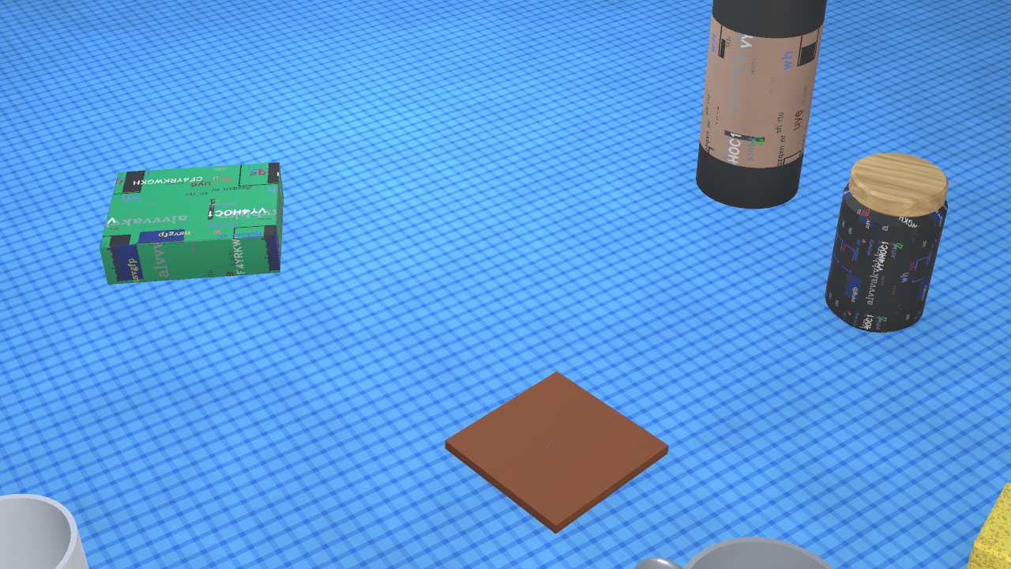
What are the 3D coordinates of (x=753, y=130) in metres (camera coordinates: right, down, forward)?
(0.199, -0.124, 1.023)

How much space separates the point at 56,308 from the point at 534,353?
14.31 inches

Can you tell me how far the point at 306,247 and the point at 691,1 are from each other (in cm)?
60.7

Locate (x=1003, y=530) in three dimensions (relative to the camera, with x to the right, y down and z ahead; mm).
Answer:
(281, 139, 717)

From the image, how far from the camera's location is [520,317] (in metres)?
0.95

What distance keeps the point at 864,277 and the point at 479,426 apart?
0.29 meters

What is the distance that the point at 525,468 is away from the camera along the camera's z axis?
31.76 inches

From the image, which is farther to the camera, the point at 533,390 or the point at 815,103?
the point at 815,103

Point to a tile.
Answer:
(556, 450)

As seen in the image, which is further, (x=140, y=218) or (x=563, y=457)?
(x=140, y=218)

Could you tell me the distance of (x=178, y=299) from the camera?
3.172 ft

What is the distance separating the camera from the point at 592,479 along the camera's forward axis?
0.80 m

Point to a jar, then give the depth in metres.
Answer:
(886,242), 0.878 metres

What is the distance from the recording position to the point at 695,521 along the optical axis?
2.557 feet

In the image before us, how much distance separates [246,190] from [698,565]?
21.90 inches

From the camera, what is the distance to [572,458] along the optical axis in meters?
0.81

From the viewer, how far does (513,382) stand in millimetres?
886

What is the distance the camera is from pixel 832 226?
41.10 inches

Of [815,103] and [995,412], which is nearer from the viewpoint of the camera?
[995,412]
